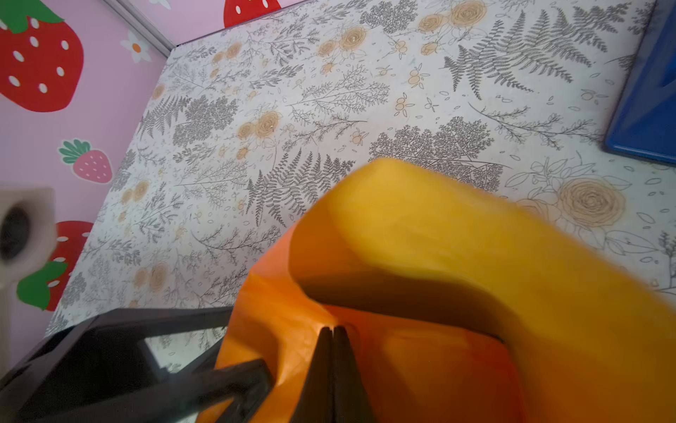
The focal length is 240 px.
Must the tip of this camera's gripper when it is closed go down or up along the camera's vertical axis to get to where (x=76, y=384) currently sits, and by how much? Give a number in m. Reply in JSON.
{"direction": "down", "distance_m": 0.023}

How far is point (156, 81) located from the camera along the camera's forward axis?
60.7 centimetres

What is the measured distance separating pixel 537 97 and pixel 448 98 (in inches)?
3.06

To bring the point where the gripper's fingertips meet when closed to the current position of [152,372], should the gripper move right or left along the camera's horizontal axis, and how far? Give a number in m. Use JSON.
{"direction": "left", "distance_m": 0.099}

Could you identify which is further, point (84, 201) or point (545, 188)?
point (84, 201)

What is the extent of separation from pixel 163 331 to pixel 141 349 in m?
0.014

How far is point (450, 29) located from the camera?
0.945 feet

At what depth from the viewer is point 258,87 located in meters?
0.399

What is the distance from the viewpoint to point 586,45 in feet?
0.733

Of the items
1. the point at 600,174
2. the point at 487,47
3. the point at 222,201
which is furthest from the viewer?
the point at 222,201

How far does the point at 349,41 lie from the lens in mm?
349

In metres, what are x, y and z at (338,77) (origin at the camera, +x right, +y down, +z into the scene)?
(0.006, -0.170, 0.335)

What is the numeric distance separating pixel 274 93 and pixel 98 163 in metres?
0.447

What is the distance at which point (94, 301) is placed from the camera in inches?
15.24

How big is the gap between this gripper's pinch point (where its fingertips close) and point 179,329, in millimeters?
93

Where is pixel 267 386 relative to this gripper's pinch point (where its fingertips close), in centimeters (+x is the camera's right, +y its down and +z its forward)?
(-2.8, 2.4, 1.0)

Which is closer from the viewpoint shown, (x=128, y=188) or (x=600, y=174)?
(x=600, y=174)

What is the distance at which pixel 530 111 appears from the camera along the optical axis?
0.735 feet

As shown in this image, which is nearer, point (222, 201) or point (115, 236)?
point (222, 201)

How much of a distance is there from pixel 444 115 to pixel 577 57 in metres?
0.122

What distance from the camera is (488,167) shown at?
0.729 feet

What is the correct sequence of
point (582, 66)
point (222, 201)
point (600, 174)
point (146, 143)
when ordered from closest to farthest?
point (600, 174), point (582, 66), point (222, 201), point (146, 143)

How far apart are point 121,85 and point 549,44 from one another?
77.8cm

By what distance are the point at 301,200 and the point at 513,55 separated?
27.2cm

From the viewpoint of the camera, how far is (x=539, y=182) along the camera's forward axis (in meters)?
0.203

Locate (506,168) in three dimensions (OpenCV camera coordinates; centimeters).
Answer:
(15.8, -3.2, 21.7)

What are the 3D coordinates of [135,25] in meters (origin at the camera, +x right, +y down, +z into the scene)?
(-0.464, -0.395, 0.554)
